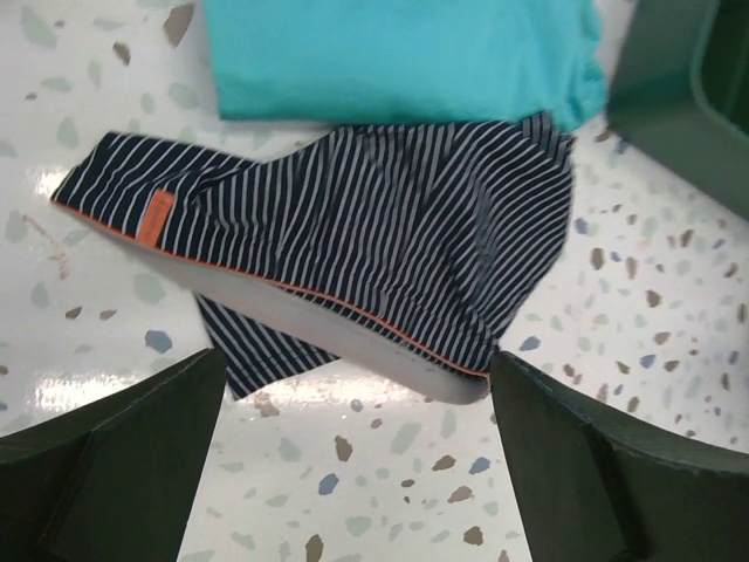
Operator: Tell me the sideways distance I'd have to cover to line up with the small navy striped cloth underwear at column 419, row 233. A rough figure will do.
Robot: 3 centimeters right
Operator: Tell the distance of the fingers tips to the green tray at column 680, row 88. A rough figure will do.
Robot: 31 centimeters
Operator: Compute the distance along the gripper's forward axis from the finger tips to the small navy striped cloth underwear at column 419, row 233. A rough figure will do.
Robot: 15 centimeters
